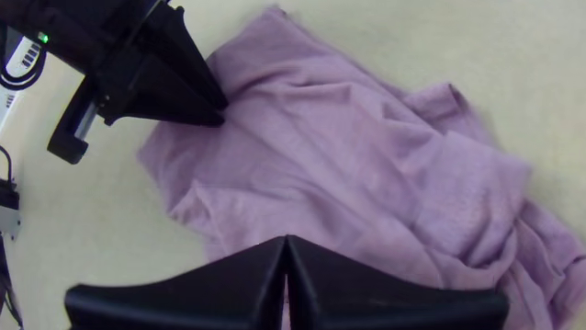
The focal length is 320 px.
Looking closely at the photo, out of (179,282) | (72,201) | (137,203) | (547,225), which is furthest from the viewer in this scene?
(72,201)

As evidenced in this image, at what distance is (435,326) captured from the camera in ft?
0.132

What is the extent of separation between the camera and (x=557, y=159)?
144mm

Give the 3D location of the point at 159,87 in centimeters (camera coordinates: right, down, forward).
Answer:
(-8.4, -4.9, 18.3)

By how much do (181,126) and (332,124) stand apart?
12.7 centimetres

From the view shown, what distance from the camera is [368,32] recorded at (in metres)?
0.213

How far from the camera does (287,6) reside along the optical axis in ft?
0.810

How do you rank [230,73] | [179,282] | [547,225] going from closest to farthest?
1. [179,282]
2. [547,225]
3. [230,73]

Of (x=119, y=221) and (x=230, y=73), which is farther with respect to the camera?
(x=119, y=221)

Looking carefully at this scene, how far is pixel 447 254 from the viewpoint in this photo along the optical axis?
144 millimetres

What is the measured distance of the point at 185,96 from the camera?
0.199 m

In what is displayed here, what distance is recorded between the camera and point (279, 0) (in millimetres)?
253

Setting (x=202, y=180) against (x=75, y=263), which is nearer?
(x=202, y=180)

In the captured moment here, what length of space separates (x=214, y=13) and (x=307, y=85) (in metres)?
0.163

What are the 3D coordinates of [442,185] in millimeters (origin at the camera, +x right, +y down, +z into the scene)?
(78, 11, 151)

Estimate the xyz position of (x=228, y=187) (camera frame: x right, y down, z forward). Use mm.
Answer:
(-39, 14, 187)

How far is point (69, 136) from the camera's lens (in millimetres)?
146

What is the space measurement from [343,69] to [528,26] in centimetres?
15.1

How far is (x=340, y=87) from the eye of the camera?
0.570 feet

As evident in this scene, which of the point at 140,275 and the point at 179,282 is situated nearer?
the point at 179,282

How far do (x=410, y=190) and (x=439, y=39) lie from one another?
113 millimetres

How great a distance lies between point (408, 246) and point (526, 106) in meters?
0.121

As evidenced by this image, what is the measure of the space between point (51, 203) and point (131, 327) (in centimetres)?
39.3
